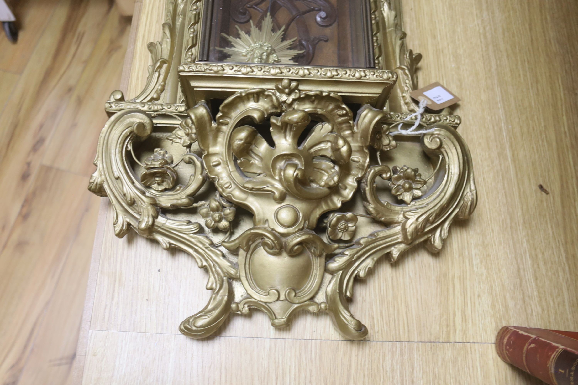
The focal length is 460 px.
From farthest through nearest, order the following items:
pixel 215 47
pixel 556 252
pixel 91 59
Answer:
1. pixel 91 59
2. pixel 556 252
3. pixel 215 47

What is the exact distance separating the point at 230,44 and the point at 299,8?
0.12 meters

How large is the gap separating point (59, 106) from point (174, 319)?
559 millimetres

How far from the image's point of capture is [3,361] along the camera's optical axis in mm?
754

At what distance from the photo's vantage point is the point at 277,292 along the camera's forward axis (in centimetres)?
58

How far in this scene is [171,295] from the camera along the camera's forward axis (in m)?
0.63

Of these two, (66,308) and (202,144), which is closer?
(202,144)

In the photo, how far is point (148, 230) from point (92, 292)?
0.13 metres

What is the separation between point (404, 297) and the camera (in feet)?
2.16

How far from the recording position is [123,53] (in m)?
0.98

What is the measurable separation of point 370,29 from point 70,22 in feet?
2.35

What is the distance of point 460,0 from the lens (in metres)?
0.85

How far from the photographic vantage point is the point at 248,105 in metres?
0.57

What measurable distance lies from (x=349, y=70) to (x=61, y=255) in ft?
2.04

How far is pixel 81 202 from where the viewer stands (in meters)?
0.88

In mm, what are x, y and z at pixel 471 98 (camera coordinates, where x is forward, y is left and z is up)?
(786, -314, 162)

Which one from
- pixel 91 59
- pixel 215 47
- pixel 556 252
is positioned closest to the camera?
pixel 215 47

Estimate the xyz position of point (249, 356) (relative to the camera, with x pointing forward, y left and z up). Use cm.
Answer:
(62, 5, -22)

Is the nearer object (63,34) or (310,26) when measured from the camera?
(310,26)

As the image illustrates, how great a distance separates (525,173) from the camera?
752mm

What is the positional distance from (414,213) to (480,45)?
397 millimetres

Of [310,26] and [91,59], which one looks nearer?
[310,26]

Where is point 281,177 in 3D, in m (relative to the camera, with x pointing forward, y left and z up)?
(0.56, 0.01, 0.02)
